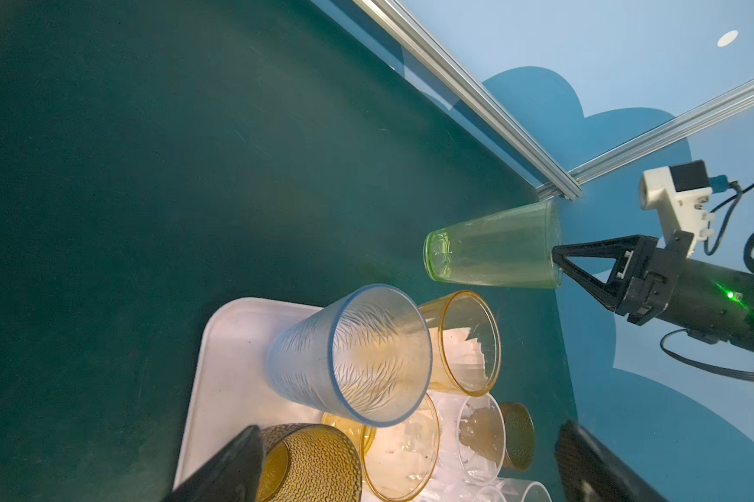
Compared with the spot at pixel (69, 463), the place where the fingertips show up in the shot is higher.
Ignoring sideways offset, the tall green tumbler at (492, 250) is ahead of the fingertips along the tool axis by 224 mm.
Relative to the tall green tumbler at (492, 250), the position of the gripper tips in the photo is lower.
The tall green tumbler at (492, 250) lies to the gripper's right.
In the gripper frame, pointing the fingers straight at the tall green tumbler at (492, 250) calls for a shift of 92 mm right and 36 mm down.
